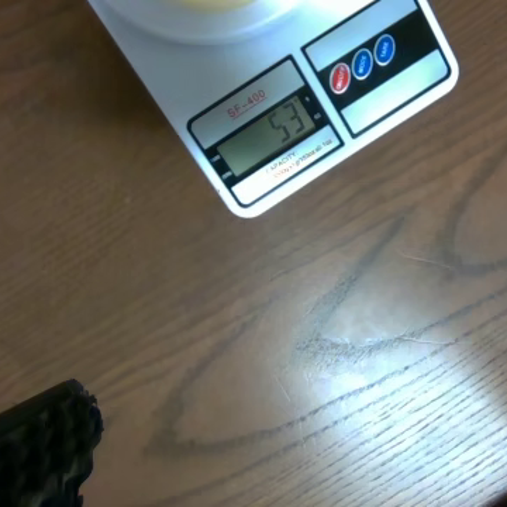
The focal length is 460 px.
In the left-right direction, how far is the scale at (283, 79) from the fingers? Roughly is fine.
Best guess: 0.02 m to the left.
In the left-right direction, how far is the display from the fingers? Roughly is fine.
Best guess: 0.02 m to the left.
How far does the camera sit from the display? Roughly is fine.
It's 0.25 m away.
Where along the depth axis is the scale, counting from the camera? Roughly is fine.
Estimated at 0.24 m.
